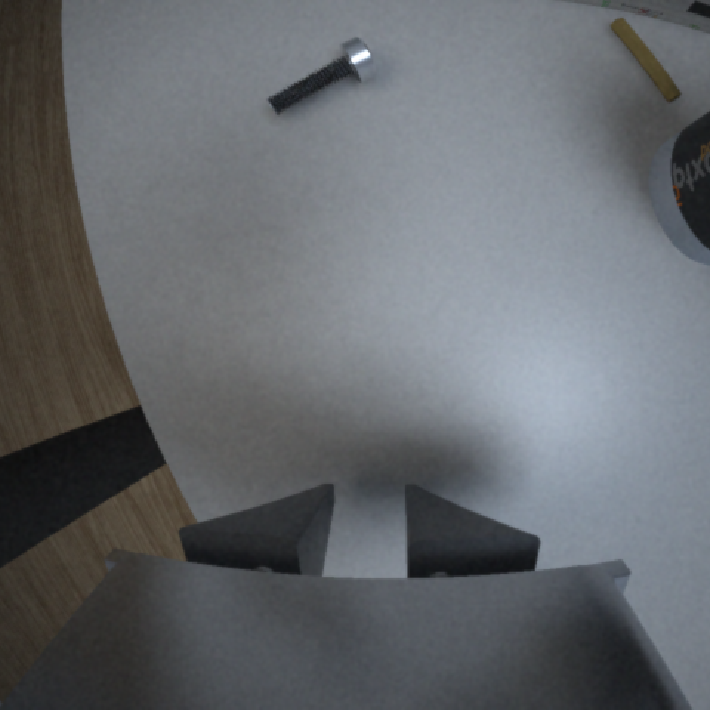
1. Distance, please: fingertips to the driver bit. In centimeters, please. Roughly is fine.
18 centimeters.
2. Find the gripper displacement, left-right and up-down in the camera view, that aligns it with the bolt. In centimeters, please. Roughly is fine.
Left 1 centimeter / up 13 centimeters.
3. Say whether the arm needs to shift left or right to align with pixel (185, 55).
Left.
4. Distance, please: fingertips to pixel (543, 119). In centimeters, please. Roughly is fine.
13 centimeters.
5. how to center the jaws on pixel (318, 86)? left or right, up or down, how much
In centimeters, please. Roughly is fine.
Left 2 centimeters / up 13 centimeters.
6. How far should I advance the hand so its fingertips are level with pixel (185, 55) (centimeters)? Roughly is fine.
3 centimeters.
